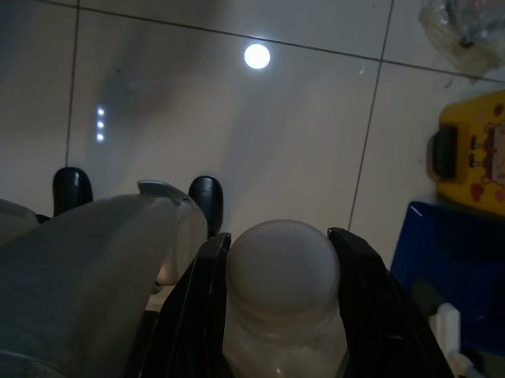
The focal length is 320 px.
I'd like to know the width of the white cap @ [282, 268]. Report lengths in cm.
3.1cm
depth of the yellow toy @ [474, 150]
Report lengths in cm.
51.9cm
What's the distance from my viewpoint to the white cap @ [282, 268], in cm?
8.9cm
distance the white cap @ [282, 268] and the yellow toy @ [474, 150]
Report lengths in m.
0.560m
